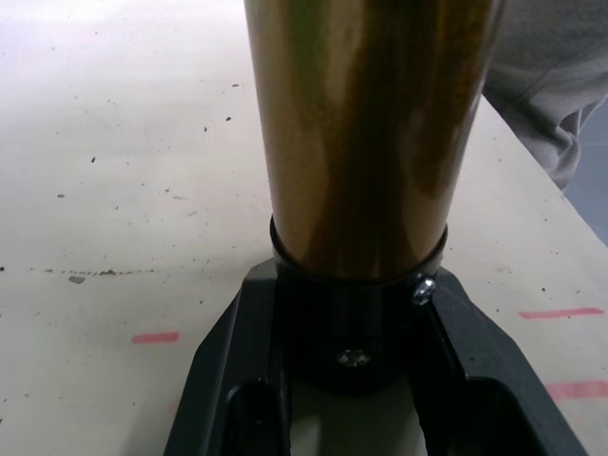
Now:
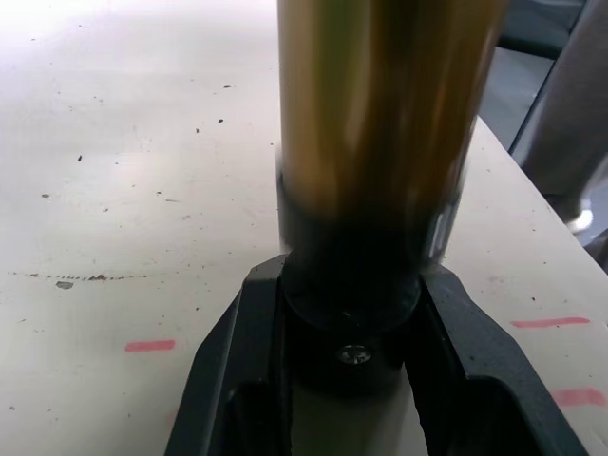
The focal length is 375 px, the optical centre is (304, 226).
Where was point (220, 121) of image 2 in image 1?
[228, 119]
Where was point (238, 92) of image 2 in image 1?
[247, 90]
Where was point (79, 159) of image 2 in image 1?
[92, 160]
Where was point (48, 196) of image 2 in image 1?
[64, 196]
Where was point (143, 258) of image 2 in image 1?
[151, 254]
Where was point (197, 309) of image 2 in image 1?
[200, 302]
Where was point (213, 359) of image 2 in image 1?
on the gripper
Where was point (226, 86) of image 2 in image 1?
[234, 85]
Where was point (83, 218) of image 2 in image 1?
[94, 217]
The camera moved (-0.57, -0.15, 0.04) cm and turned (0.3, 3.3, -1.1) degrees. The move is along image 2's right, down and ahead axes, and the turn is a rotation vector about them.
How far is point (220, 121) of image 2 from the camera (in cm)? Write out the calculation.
Match in image 1: (228, 119)
Lens distortion: small
With the camera's turn undone = (228, 119) rotated by (-0.3, -3.3, 1.1) degrees = (207, 118)
Shift in x = 207 - 220 = -13 px
Pixels from centre = 207 - 304 = -97 px
Depth = (focal length * move right - pixels from centre * move ahead) / shift = (375 * (-0.57) - (-97) * 0.04) / (-13) = (-213.75 - (-3.88)) / (-13) = -209.87 / (-13) = 16.1 cm
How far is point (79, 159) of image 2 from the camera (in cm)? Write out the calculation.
Match in image 1: (92, 160)
Lens distortion: small
With the camera's turn undone = (92, 160) rotated by (-0.3, -3.3, 1.1) degrees = (64, 155)
Shift in x = 64 - 79 = -15 px
Pixels from centre = 64 - 304 = -240 px
Depth = (focal length * move right - pixels from centre * move ahead) / shift = (375 * (-0.57) - (-240) * 0.04) / (-15) = (-213.75 - (-9.6)) / (-15) = -204.15 / (-15) = 13.6 cm
